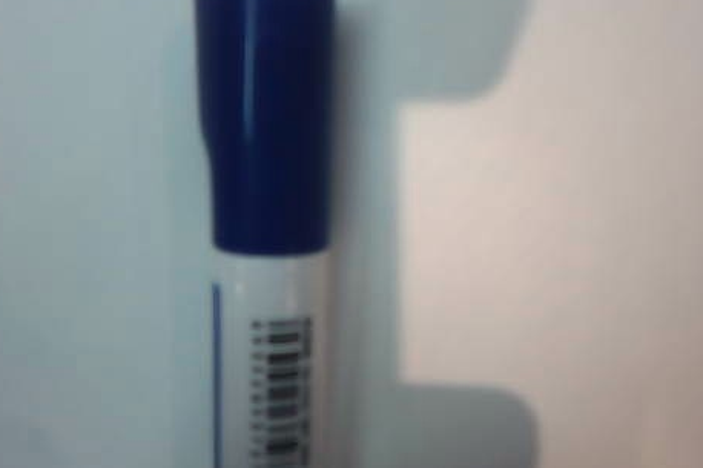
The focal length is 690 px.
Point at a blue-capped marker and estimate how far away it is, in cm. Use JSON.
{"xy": [263, 26], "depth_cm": 7.2}
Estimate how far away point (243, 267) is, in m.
0.08
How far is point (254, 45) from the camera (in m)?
0.07
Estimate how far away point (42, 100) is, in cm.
8.9
